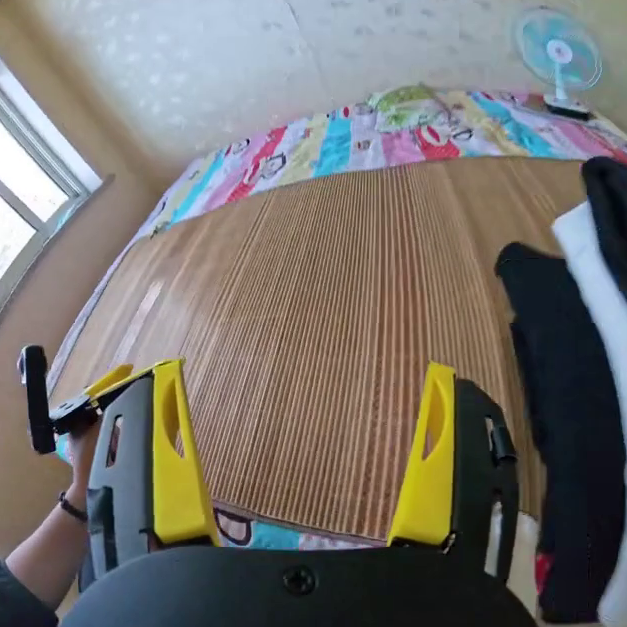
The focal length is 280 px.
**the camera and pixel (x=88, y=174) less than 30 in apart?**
No.

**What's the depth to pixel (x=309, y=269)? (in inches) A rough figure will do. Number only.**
28

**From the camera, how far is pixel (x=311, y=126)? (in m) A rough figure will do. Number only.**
1.51

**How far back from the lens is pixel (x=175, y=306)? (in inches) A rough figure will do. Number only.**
33

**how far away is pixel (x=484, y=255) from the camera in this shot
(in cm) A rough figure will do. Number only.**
56

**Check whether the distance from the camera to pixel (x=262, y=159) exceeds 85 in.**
No.

